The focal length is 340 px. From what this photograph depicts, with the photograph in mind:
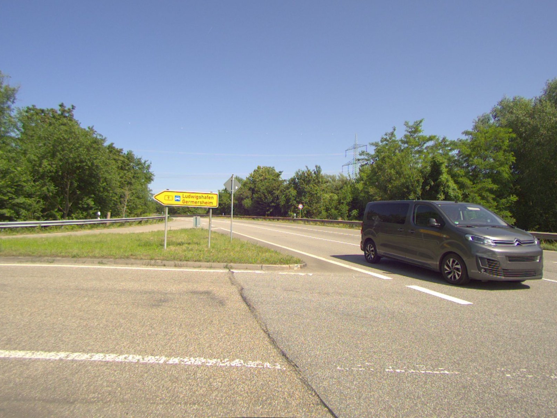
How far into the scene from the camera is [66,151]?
91.3 feet

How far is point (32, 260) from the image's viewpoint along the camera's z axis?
880 cm

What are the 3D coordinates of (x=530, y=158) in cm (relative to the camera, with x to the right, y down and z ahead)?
(2282, -441, 3247)

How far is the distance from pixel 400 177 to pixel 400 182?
1694 millimetres

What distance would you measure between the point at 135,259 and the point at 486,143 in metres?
33.6

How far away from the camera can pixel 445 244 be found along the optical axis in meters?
7.97

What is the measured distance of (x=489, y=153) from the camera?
31175 mm

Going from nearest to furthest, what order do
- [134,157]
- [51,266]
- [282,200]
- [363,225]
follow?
[51,266] < [363,225] < [282,200] < [134,157]

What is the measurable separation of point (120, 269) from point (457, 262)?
7.87 m

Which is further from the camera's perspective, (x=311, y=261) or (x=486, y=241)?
(x=311, y=261)

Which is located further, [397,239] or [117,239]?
[117,239]

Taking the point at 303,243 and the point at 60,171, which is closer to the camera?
the point at 303,243

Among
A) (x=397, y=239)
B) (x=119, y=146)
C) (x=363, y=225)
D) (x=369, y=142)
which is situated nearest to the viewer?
(x=397, y=239)

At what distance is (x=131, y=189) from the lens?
6502 centimetres

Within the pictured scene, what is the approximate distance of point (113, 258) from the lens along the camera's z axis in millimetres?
9095

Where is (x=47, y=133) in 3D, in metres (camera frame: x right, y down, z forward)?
(-21.18, -6.66, 30.38)

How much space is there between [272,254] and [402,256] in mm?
3589

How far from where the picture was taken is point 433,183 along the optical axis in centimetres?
2940

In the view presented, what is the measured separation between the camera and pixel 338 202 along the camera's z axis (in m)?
43.2

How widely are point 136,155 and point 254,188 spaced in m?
28.6

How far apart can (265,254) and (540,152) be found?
30.7 m

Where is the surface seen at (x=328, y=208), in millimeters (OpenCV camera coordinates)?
(7583, -117, 52377)

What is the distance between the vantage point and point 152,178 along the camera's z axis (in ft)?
257
